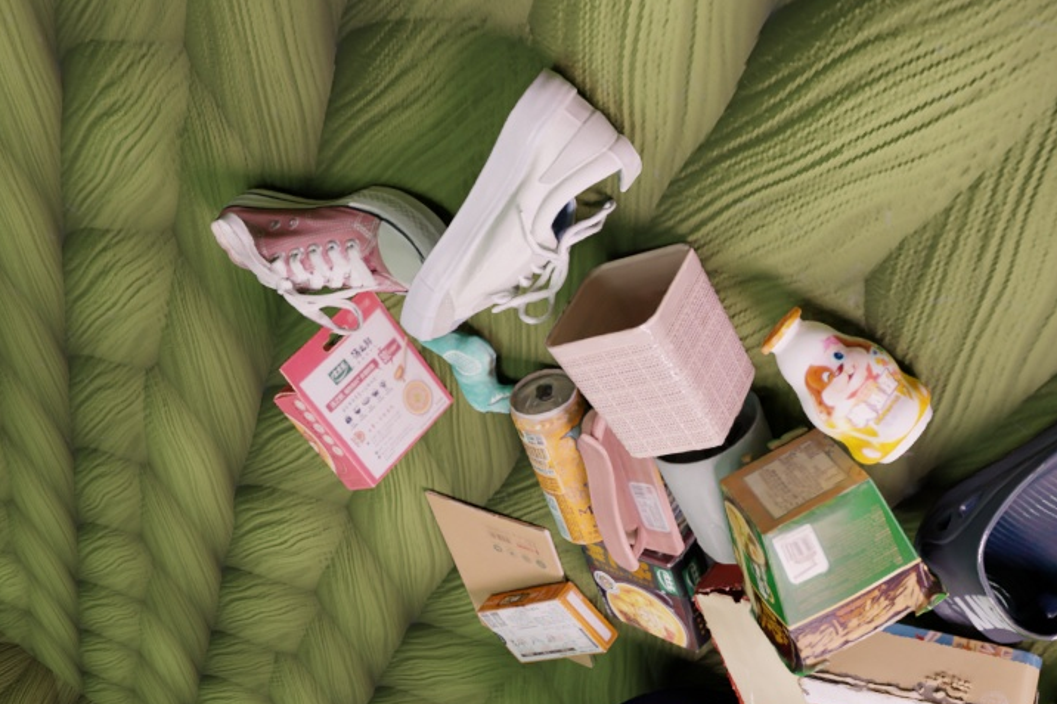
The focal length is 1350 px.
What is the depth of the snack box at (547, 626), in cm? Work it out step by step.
Endpoints: (477, 610), (617, 635)
Actual size ≈ 14.0 cm
Size in pixels = √((617 − 477)² + (635 − 610)²) = 142 px
Depth = focal length × actual size / size in pixels = 1350 × 14.0 / 142 = 133.1 cm
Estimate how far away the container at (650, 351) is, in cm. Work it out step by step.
Endpoints: (605, 263), (702, 450)
Actual size ≈ 14.0 cm
Size in pixels = √((702 − 605)² + (450 − 263)²) = 211 px
Depth = focal length × actual size / size in pixels = 1350 × 14.0 / 211 = 89.6 cm
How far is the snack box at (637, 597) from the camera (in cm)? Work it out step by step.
Endpoints: (585, 563), (709, 563)
Actual size ≈ 10.4 cm
Size in pixels = 709 − 585 = 124 px
Depth = focal length × actual size / size in pixels = 1350 × 10.4 / 124 = 113.2 cm
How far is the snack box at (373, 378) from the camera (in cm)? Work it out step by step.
Endpoints: (313, 335), (409, 449)
Actual size ≈ 12.4 cm
Size in pixels = √((409 − 313)² + (449 − 335)²) = 149 px
Depth = focal length × actual size / size in pixels = 1350 × 12.4 / 149 = 112.3 cm
